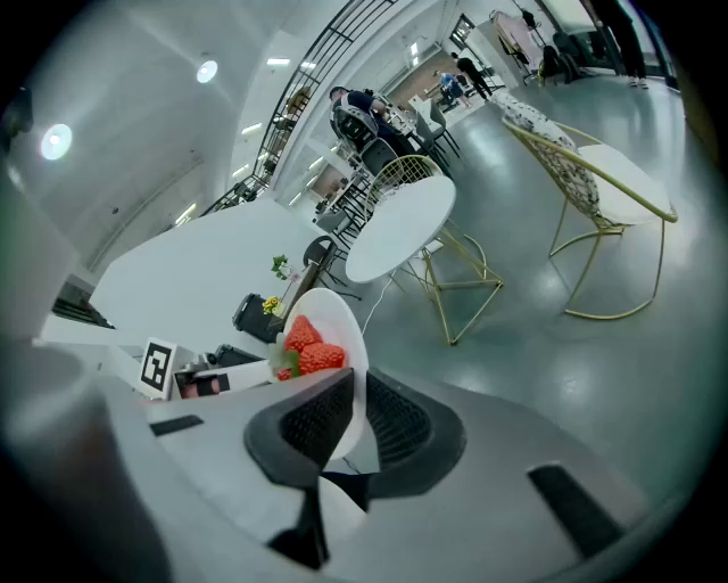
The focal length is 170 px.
<question>Can you measure pixel [245, 285] to pixel [243, 277] in m?</question>
<answer>0.15 m</answer>
<question>Estimate the distance from the camera to pixel [261, 220]. Report lengths in m.</question>
<answer>3.26 m</answer>
<question>What depth does the camera see pixel [427, 240] at in m?</question>
<answer>0.39 m</answer>
<question>How far is pixel [323, 148] from me, looking through this camera in m?</question>
<answer>3.95 m</answer>
